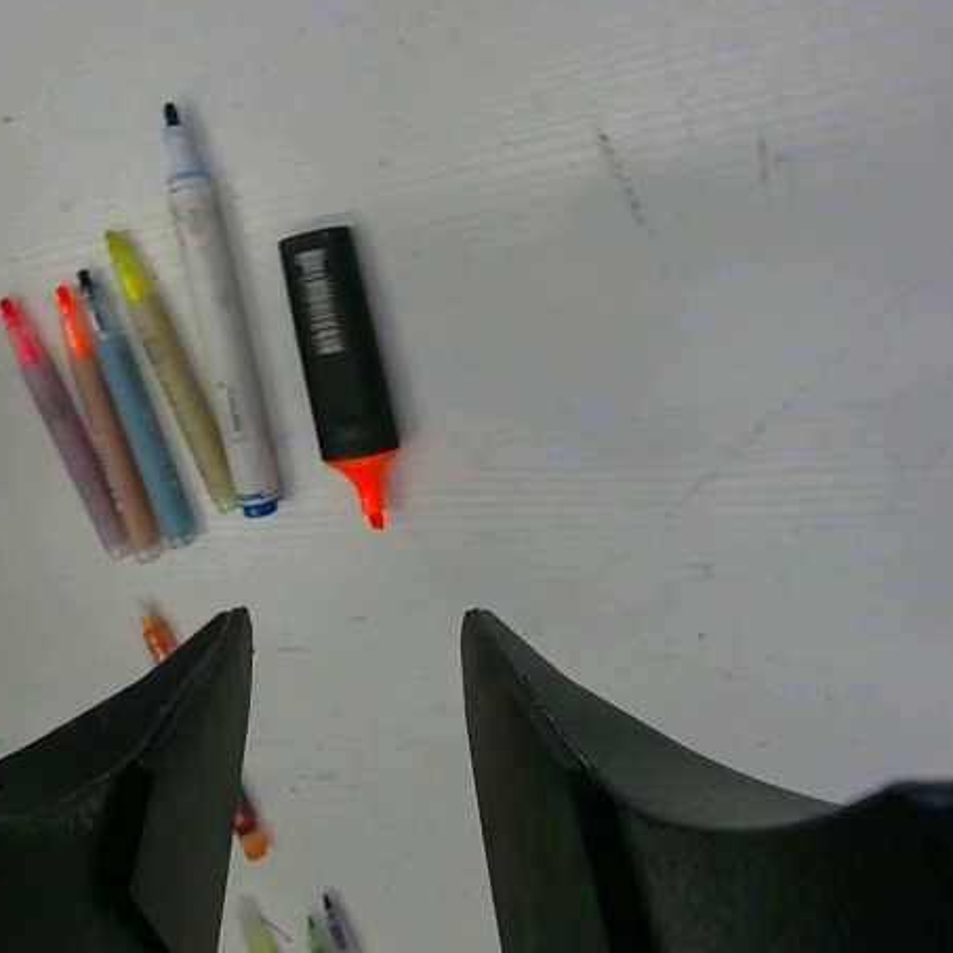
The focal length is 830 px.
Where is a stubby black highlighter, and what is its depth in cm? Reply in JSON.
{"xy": [333, 322], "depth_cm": 26.0}
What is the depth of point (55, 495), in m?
0.327
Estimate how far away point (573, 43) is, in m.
0.230
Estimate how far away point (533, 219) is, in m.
0.247
